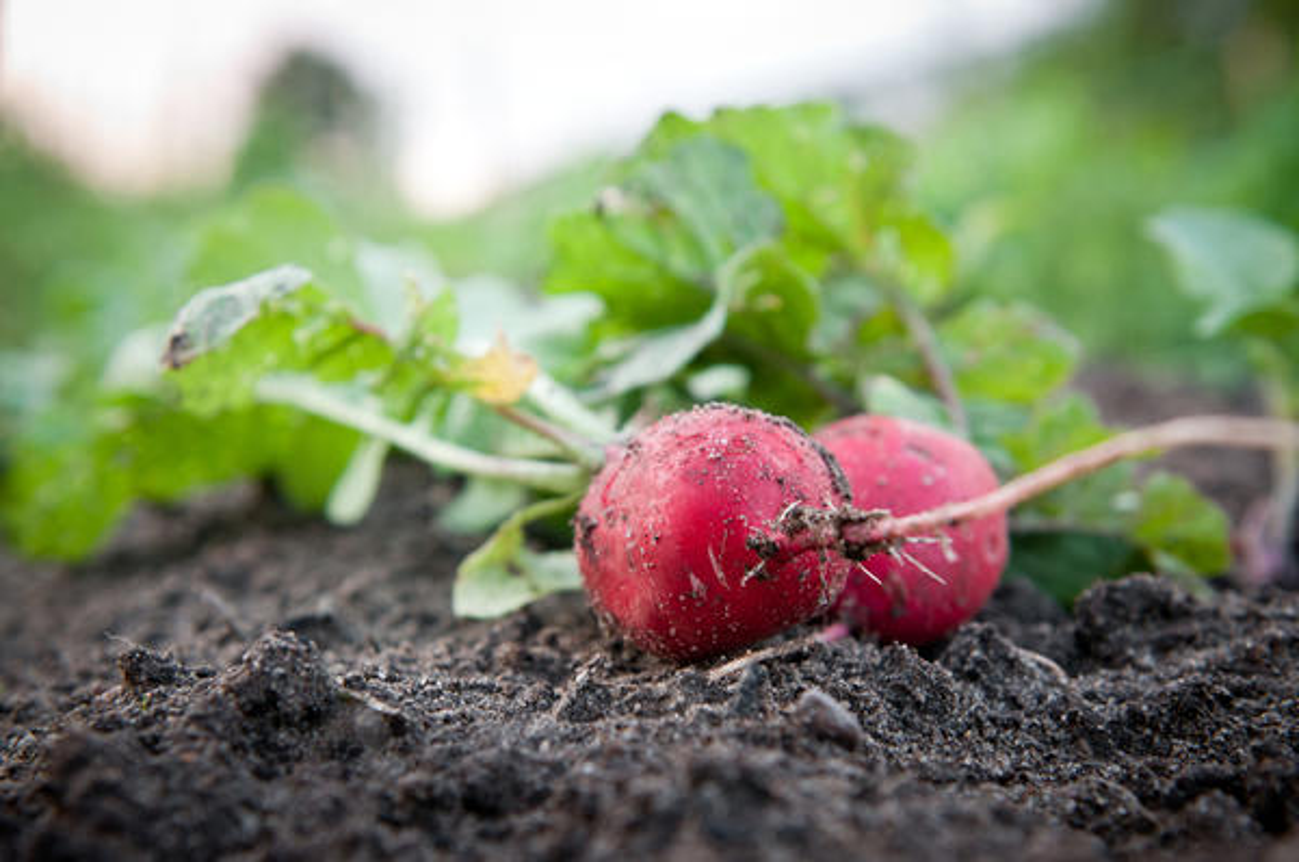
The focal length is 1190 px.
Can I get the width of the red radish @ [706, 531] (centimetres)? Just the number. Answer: 3.0
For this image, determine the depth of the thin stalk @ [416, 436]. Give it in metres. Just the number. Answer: 0.165
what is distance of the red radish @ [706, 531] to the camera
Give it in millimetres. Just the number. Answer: 128
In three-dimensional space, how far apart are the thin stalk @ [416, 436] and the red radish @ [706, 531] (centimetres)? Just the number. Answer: 5.4
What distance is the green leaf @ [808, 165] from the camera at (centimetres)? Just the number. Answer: 18.0
